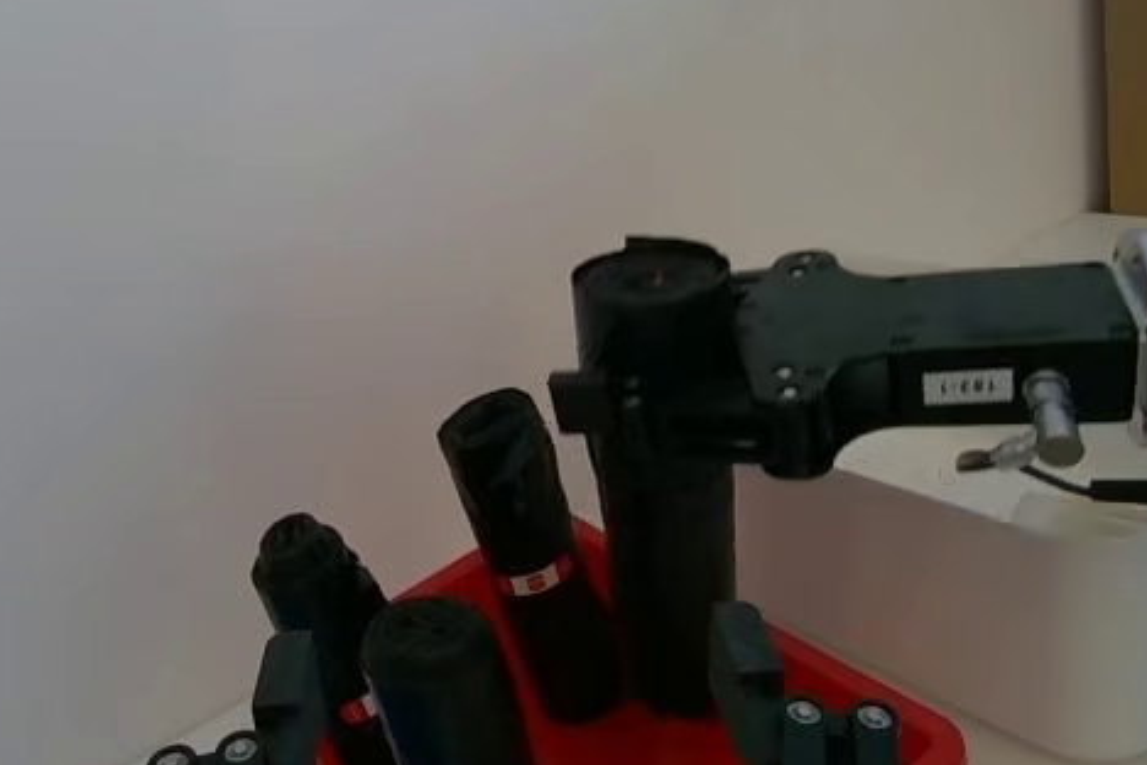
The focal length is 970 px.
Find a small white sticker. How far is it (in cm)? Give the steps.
Pixel: (952, 388)
Opposite edges: (925, 388), (1013, 388)
Apparent size = 1013 - 925 = 88 px
Physical size ≈ 2.1 cm
Depth = focal length * physical size / apparent size = 970 * 2.1 / 88 = 23.1 cm
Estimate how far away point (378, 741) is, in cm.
38.0
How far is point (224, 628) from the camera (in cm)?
52.9
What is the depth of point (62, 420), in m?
0.467
